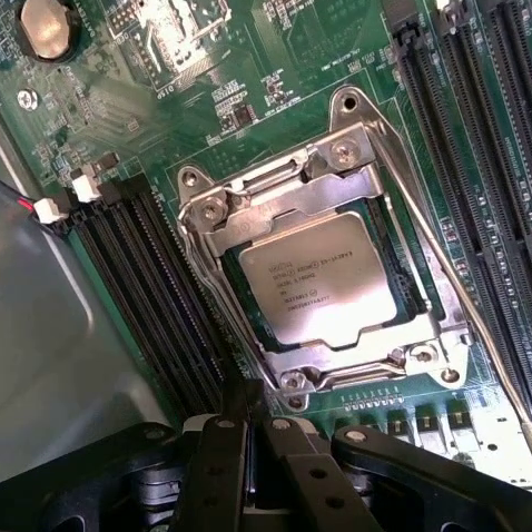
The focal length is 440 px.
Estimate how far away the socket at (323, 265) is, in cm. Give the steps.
Real size ≈ 7.0 cm
Opposite edges: (218, 306), (405, 235)
Apparent size = √((405 - 218)² + (306 - 235)²) = 200 px
Distance = focal length · real size / apparent size = 440 · 7.0 / 200 = 15.4 cm
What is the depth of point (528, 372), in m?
0.136
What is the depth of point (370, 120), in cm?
12.7
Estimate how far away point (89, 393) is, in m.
0.175
